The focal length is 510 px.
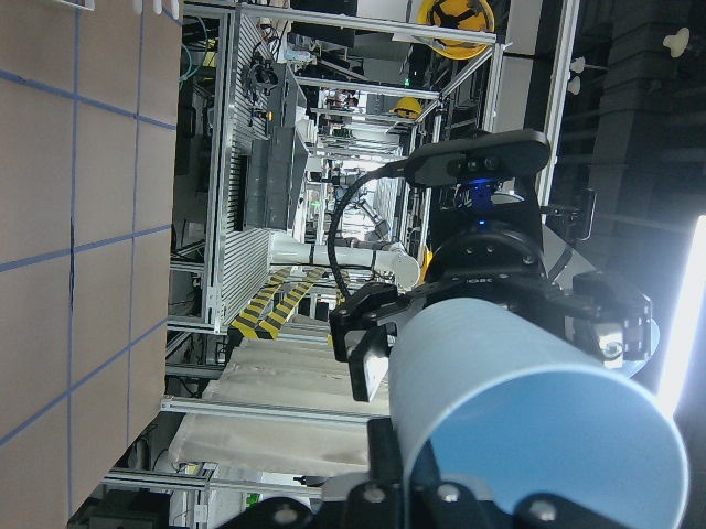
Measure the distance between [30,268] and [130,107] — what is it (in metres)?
0.41

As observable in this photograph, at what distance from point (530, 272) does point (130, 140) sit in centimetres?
92.9

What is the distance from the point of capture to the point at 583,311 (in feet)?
0.75

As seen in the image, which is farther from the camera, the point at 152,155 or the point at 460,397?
the point at 152,155

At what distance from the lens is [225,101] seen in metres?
1.81

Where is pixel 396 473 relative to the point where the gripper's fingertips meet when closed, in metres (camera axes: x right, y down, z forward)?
(-0.003, -0.007, -0.035)

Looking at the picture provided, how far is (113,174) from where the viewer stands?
0.94m

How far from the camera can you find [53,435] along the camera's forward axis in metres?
0.82

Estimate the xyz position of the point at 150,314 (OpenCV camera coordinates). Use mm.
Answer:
(-484, 113, 1206)

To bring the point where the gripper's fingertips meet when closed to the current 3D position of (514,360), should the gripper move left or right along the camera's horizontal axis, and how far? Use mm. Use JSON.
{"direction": "right", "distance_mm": 27}

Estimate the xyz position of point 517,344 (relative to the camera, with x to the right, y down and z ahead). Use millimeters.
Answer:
(44, 21, 138)

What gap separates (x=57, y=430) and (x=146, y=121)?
618mm

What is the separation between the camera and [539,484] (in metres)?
0.19

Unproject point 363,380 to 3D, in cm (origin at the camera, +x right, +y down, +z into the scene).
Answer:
(0.4, 5.6, 25.2)

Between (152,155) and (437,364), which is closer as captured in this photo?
(437,364)

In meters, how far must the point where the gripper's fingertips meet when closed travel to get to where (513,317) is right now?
0.06

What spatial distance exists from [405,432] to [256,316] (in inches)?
83.46

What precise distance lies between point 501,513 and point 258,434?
7.705ft

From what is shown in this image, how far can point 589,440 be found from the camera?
17.0 centimetres

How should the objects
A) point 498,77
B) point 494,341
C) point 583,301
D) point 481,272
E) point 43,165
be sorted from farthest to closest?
point 498,77 → point 43,165 → point 481,272 → point 583,301 → point 494,341

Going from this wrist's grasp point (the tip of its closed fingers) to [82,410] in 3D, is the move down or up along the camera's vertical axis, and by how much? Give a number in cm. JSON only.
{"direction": "down", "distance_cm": 20.1}

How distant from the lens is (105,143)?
90.0 cm

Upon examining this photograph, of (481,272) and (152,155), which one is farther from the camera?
(152,155)

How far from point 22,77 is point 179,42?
62.0 centimetres

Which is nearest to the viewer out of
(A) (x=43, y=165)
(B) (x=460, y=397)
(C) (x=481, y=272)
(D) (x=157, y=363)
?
(B) (x=460, y=397)

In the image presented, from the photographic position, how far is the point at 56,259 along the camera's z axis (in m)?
0.78

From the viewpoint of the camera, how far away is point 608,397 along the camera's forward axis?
0.16m
